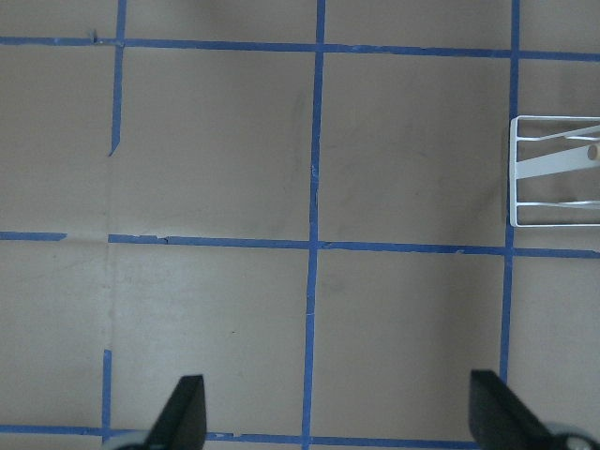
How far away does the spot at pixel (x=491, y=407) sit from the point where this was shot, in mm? 128 millimetres
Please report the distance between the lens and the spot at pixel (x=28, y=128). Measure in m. 0.531 metres
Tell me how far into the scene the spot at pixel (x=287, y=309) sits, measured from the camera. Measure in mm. 532 millimetres
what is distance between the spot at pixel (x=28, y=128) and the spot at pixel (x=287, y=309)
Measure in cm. 38.6 centimetres
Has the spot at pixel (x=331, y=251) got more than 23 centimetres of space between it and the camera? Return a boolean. true
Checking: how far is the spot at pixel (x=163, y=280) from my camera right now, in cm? 53.2 centimetres
